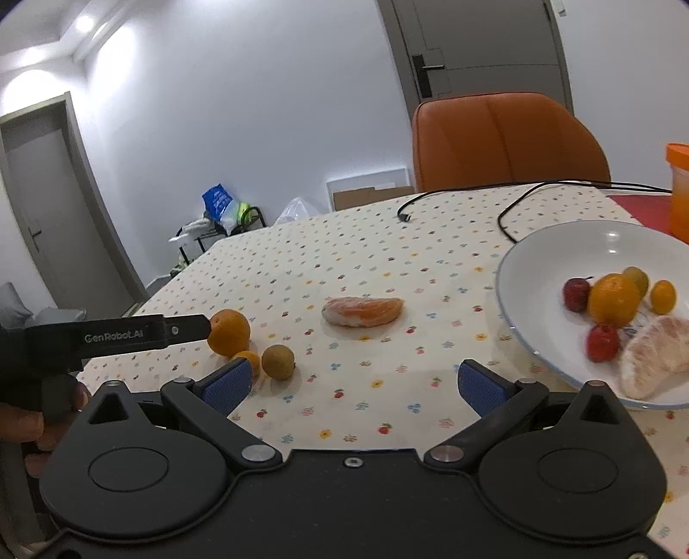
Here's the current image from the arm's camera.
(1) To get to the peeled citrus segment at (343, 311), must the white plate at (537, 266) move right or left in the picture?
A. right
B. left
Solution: B.
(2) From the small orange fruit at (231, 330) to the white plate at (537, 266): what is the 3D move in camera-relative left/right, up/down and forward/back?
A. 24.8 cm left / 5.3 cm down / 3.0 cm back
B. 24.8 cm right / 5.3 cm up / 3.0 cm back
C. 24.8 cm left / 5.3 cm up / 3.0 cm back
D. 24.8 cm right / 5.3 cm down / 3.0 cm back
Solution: B.
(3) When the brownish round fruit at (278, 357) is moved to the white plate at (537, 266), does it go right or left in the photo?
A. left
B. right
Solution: B.
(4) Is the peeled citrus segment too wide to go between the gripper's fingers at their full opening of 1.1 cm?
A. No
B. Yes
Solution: B.
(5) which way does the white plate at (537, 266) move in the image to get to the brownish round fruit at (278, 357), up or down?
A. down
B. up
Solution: A.
